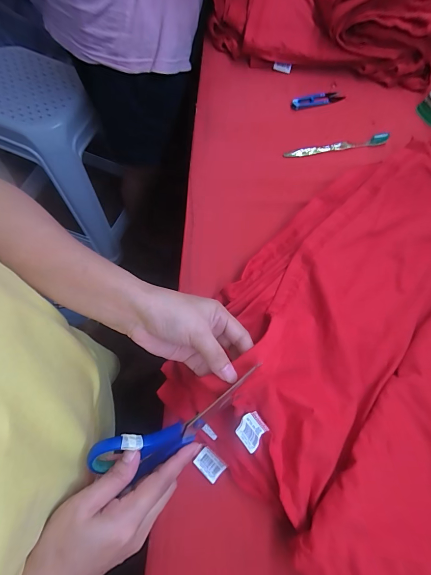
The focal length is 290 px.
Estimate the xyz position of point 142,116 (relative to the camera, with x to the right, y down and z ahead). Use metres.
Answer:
(-0.166, -0.387, 0.665)

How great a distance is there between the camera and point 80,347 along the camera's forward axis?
30.2 centimetres

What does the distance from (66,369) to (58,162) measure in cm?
75.3

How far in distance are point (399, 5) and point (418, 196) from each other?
322mm

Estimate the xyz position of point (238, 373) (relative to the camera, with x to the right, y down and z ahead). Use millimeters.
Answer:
(21, 80, 272)

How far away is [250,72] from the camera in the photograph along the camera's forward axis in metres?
0.568

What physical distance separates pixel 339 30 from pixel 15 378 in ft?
2.230

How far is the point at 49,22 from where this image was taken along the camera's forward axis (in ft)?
1.784

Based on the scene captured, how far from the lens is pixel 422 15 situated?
47.5cm

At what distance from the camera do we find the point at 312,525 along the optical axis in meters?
0.282

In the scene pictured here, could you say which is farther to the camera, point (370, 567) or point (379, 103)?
point (379, 103)

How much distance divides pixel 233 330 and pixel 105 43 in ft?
1.862

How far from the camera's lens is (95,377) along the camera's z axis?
0.325 metres

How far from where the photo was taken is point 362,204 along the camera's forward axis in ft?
1.391

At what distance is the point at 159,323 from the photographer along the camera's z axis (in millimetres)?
251

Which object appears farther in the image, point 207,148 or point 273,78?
point 273,78

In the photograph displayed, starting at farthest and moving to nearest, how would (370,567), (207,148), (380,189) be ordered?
1. (207,148)
2. (380,189)
3. (370,567)

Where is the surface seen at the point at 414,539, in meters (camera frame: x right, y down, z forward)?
(0.187, 0.236, 0.276)

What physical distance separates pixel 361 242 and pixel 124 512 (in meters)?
0.400

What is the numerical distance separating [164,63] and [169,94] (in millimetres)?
76

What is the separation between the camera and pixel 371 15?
48.3cm

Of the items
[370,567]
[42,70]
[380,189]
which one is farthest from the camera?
[42,70]

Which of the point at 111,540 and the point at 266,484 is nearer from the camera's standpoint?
the point at 111,540
